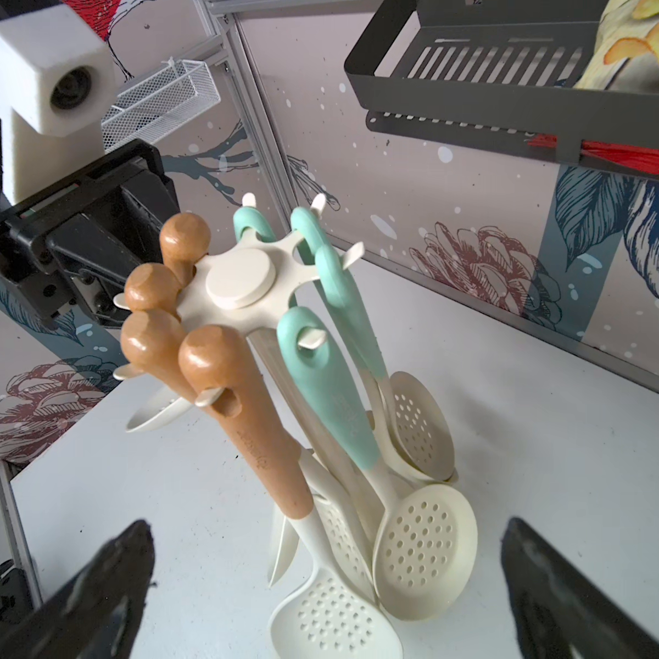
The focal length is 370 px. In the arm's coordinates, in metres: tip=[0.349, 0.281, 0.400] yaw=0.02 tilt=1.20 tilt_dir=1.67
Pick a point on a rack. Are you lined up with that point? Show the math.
Rack: pixel (509, 92)
Going straight down, the gripper lands at: (397, 632)
Offset right in the picture ≈ 0.123 m
Offset up in the picture ≈ 0.247 m
Picture right, in the arm's axes = (cos(yaw), sin(yaw)) = (cos(0.02), sin(0.02)) = (1.000, 0.020)
Picture up, in the arm's axes = (-sin(yaw), cos(yaw)) = (-0.020, 1.000)
Move = offset right · picture right + offset up · picture up = 0.123 · (1.000, 0.020) + 0.247 · (-0.020, 1.000) = (0.118, 0.249) m
Goal = tip + move = (0.349, 0.281) + (0.118, 0.249) = (0.467, 0.530) m
Length of the move = √(0.118² + 0.249²) = 0.276 m
Lined up (within 0.02 m)? 0.276 ≥ 0.02, so no
